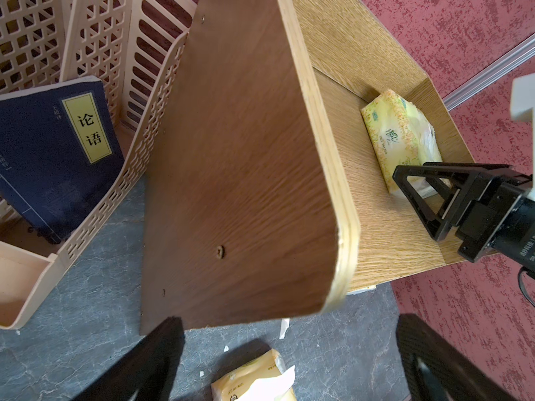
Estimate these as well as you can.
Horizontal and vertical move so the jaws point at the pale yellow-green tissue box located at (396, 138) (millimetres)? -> right by 131 mm, up by 24 mm
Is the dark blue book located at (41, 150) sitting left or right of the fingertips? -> left
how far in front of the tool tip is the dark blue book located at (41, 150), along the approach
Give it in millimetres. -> 187 mm
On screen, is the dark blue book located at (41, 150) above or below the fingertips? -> above
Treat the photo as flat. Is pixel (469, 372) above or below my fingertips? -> below
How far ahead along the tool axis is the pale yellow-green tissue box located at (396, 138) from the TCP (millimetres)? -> 218 mm
